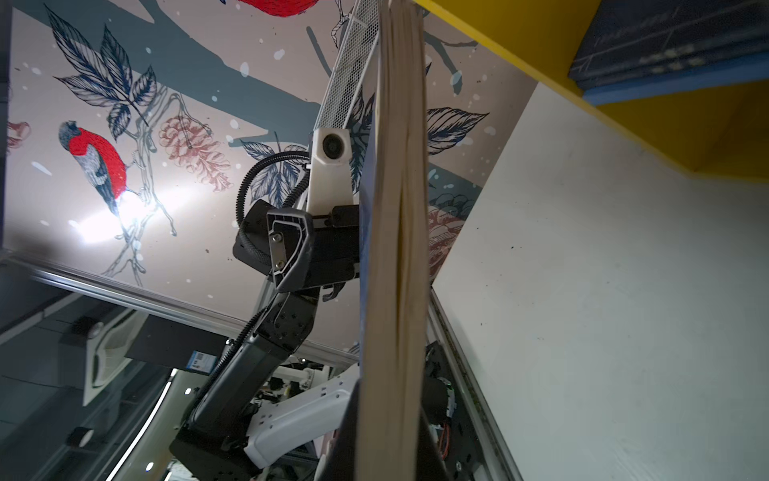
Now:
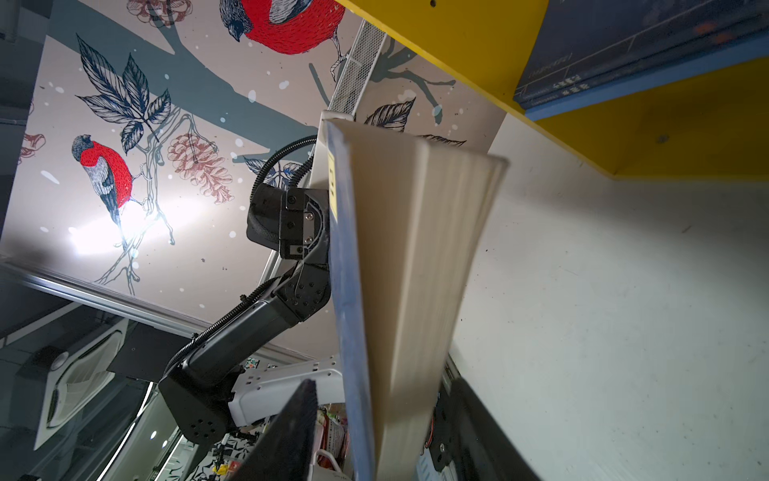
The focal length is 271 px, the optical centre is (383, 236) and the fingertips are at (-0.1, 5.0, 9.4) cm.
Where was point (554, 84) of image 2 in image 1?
[642, 58]
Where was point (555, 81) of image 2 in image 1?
[645, 53]
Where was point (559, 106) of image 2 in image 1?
[641, 89]
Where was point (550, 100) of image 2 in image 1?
[627, 79]
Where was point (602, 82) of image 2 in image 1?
[735, 56]
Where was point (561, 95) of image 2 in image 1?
[649, 73]
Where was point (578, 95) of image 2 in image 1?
[682, 75]
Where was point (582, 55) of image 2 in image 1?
[698, 13]
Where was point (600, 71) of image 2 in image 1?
[737, 39]
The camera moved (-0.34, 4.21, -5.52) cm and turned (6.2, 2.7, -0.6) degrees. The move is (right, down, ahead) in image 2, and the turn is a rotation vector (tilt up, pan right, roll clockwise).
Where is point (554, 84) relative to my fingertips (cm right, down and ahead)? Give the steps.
Match in image 1: (642, 58)
Lens distortion: small
Without the rotation = (642, 58) rotated by (-6.2, -2.7, 0.6) degrees = (606, 106)
Shift in x = 606 - 554 = 52 px
Pixels from centre = 606 - 383 = 223 px
Depth = (focal length * move right - pixels from centre * move ahead) / shift = (271 * (-0.34) - 223 * (-5.52)) / 52 = (-92.14 - (-1230.96)) / 52 = 1138.82 / 52 = 21.9 cm
Right of the camera ~ 13.9 cm
Down from the camera ~ -11.5 cm
Offset = (right, down, depth) - fingertips = (13.9, -11.5, 21.9) - (-0.1, 5.0, 9.4) = (14.0, -16.5, 12.5) cm
Between the fingers? no
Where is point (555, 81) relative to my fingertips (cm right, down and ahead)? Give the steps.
Match in image 1: (645, 53)
Lens distortion: small
Without the rotation = (645, 53) rotated by (-6.2, -2.7, 0.6) degrees = (608, 102)
Shift in x = 608 - 555 = 53 px
Pixels from centre = 608 - 383 = 225 px
Depth = (focal length * move right - pixels from centre * move ahead) / shift = (271 * (-0.34) - 225 * (-5.52)) / 53 = (-92.14 - (-1242)) / 53 = 1149.86 / 53 = 21.7 cm
Right of the camera ~ 13.9 cm
Down from the camera ~ -11.6 cm
Offset = (right, down, depth) - fingertips = (13.9, -11.6, 21.7) - (-0.1, 5.0, 9.4) = (14.0, -16.6, 12.3) cm
Between the fingers? no
